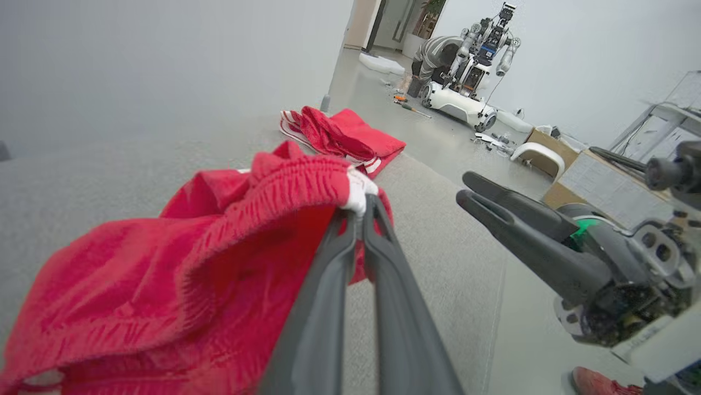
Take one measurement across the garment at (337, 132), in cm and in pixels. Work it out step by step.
Actual size ≈ 19.3 cm
Edge pixels: (294, 111), (392, 159)
Size in pixels = √((392 - 294)² + (159 - 111)²) = 109 px
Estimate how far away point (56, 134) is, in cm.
48.1
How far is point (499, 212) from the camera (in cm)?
14.1
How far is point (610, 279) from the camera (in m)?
0.12
